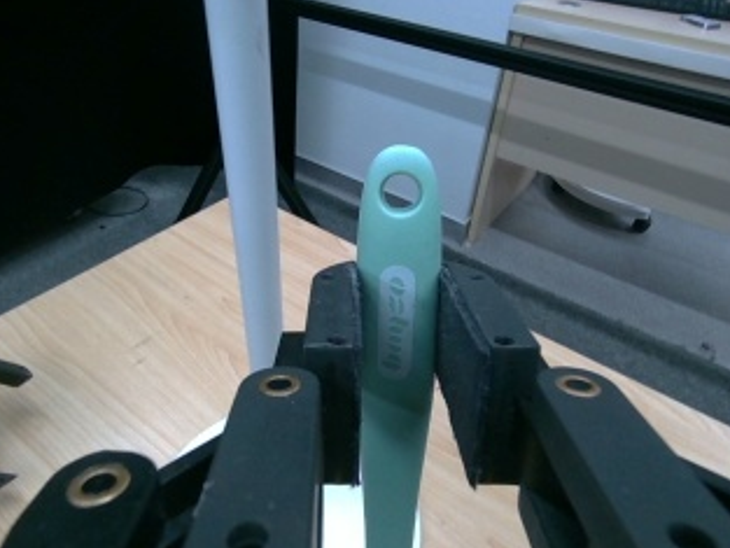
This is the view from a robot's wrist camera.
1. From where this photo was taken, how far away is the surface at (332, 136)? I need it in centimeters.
179.1 cm or so.
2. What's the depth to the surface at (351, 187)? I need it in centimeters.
Approximately 186.0 cm.
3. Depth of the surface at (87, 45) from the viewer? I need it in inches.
Estimated at 54.8 in.
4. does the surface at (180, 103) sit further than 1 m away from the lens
yes
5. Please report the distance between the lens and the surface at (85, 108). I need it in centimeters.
Roughly 147.3 cm from the viewpoint.
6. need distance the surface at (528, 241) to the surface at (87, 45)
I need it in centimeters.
approx 147.9 cm
